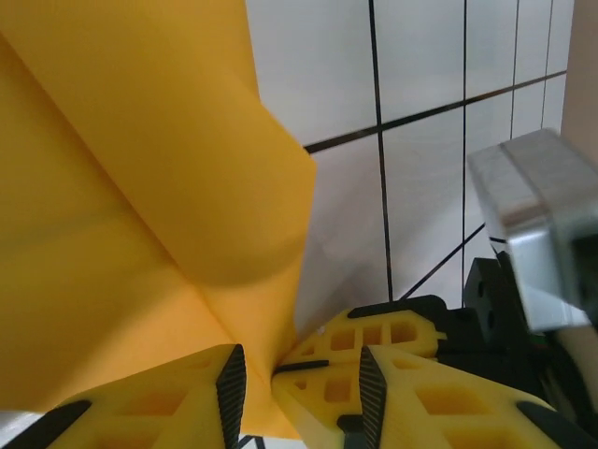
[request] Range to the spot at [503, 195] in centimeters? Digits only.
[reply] 8.8
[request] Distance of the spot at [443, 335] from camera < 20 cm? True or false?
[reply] True.
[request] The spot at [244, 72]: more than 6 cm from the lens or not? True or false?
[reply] True.
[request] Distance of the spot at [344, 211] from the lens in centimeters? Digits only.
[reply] 16.6
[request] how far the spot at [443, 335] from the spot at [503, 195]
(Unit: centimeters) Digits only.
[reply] 6.3
